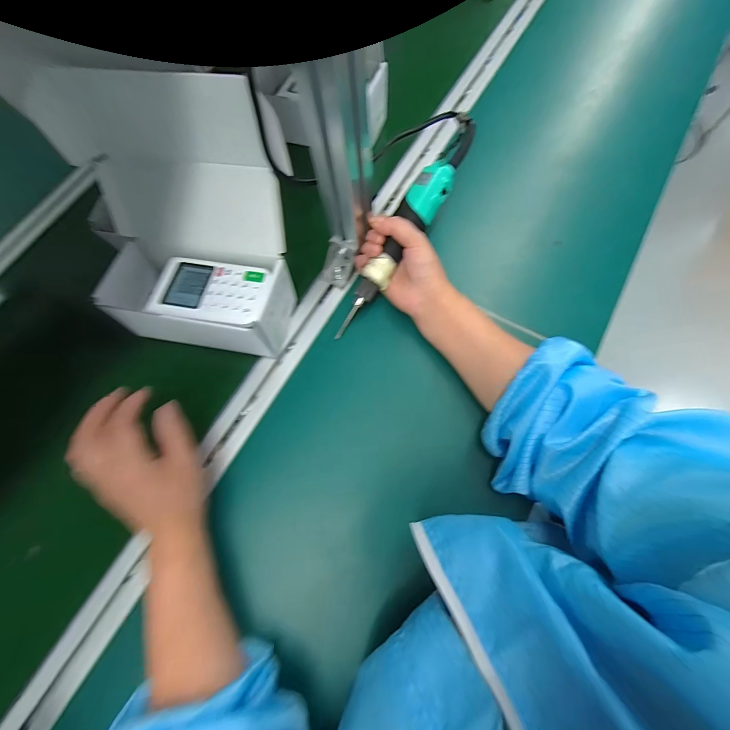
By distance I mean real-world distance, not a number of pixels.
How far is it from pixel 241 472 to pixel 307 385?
0.120 m

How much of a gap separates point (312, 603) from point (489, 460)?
235mm

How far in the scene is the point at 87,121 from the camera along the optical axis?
0.293 metres

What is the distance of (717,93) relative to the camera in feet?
3.794

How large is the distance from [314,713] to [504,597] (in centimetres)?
22.3

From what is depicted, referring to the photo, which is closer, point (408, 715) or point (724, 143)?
point (408, 715)

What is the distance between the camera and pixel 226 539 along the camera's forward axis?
0.341 m

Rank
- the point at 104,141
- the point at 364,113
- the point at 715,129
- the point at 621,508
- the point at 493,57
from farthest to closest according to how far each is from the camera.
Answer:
the point at 715,129 → the point at 493,57 → the point at 104,141 → the point at 364,113 → the point at 621,508

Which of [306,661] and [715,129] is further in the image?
[715,129]

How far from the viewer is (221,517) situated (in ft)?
1.142

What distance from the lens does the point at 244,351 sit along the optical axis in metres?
0.400

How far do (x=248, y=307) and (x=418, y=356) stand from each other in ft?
0.658

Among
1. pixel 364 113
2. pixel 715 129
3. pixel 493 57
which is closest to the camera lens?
pixel 364 113

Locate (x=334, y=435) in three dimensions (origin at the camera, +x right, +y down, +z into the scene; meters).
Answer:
(-0.037, 0.086, 0.410)

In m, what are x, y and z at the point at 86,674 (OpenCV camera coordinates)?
(-0.281, 0.312, 0.341)

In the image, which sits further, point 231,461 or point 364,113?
point 231,461

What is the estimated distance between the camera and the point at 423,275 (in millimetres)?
359

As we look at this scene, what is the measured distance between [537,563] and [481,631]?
5.8 centimetres

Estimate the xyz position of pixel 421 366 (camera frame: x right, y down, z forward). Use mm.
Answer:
(68, 1, 409)

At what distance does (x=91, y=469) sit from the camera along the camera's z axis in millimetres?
295

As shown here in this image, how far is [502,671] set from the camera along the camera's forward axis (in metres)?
0.199

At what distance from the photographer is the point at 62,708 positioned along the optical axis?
12.98 inches

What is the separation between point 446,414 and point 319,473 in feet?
0.541
